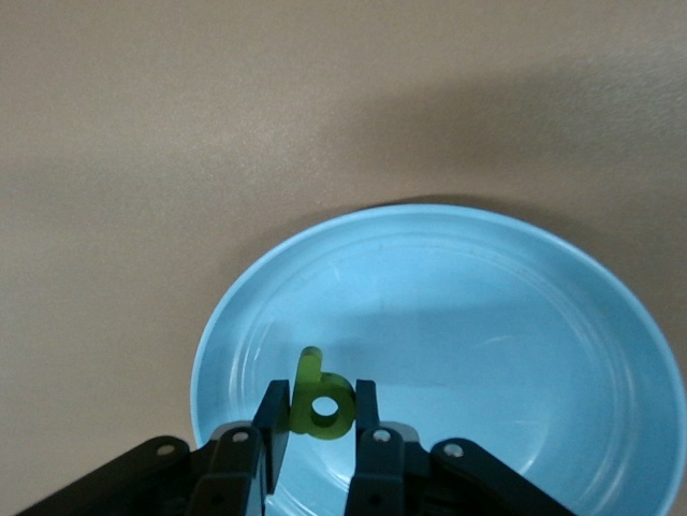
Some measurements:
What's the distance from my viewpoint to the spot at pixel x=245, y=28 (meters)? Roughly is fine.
0.16m, roughly.
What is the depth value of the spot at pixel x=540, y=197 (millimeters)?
Around 165mm.
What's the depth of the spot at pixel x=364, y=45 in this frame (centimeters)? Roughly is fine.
16cm from the camera.
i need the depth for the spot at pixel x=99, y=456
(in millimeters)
Around 239mm.
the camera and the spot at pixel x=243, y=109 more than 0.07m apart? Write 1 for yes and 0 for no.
1
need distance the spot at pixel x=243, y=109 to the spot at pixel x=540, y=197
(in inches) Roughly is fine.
About 5in, straight-line.
